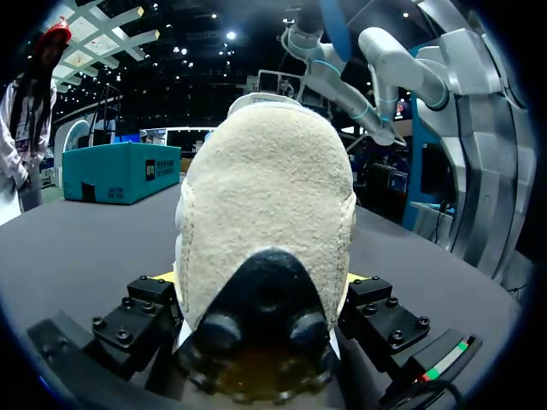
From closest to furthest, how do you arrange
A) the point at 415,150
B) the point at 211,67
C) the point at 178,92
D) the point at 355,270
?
the point at 355,270 < the point at 415,150 < the point at 211,67 < the point at 178,92

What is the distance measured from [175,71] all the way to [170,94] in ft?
2.631

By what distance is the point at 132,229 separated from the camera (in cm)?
21.5

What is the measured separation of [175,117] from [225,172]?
19.672 ft

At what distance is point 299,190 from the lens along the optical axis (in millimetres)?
61

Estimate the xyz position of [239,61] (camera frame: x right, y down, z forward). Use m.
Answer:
(-0.755, -3.865, 3.692)

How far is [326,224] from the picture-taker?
0.200ft

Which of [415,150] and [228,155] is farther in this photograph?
[415,150]

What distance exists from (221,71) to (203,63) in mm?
605

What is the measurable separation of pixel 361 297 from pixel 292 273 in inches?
1.50

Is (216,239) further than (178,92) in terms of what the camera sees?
No

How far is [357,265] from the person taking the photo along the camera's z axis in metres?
0.182

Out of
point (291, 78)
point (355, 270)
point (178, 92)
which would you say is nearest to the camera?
point (355, 270)

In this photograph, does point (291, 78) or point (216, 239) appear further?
point (291, 78)

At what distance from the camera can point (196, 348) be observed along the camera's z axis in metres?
0.043

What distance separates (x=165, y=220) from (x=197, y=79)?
227.75 inches

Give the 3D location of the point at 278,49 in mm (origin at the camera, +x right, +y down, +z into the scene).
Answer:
(249, -3728, 3163)

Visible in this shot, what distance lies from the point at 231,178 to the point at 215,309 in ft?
0.144

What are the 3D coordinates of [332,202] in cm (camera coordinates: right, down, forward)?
(2.4, -0.1, 6.4)

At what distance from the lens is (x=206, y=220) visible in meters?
0.058

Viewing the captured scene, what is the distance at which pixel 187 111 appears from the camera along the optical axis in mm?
4659

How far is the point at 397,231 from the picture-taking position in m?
0.301

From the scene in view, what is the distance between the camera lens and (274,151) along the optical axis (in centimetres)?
6.3
